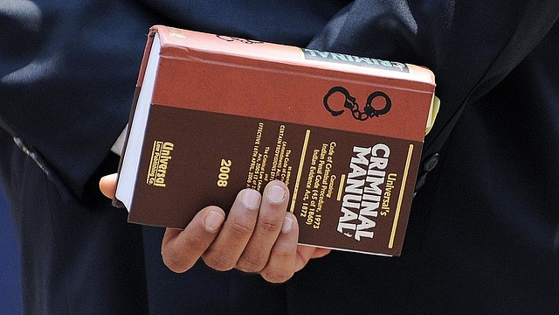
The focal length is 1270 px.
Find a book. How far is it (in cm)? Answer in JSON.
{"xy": [276, 136], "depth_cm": 92.4}
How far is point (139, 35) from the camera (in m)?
1.061
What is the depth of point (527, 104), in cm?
106.0
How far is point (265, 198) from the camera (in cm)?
93.4
